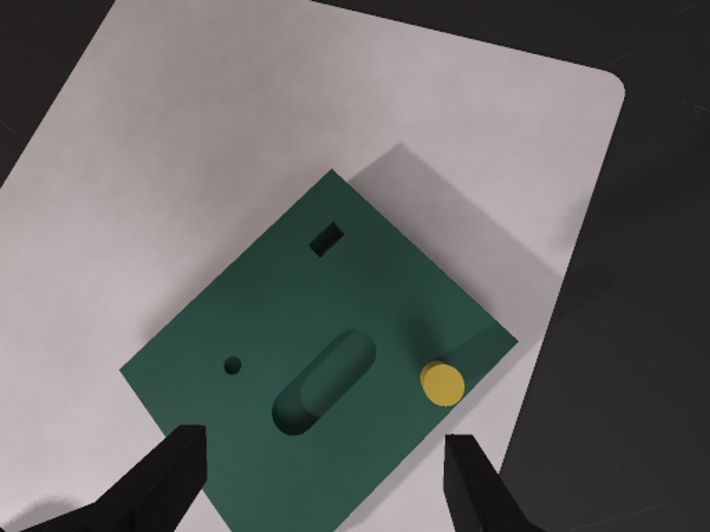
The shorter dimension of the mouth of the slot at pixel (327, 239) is 0.009 metres.
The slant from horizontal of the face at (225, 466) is 0 degrees.
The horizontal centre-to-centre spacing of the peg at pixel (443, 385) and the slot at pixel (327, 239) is 0.077 metres.
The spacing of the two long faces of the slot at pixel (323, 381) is 0.019 metres.
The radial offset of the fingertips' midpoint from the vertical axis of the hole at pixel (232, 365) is 0.057 metres.
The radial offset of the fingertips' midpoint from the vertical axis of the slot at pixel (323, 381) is 0.018 metres.
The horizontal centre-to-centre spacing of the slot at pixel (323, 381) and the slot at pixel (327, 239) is 0.063 metres.
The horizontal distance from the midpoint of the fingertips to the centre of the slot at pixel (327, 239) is 0.076 metres.
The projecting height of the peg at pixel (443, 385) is 0.021 metres.
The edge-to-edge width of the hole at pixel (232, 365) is 0.008 metres.
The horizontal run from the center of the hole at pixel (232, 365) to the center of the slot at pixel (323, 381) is 0.042 metres.
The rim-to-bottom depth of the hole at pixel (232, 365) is 0.005 metres.
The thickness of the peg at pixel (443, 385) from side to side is 0.014 metres.
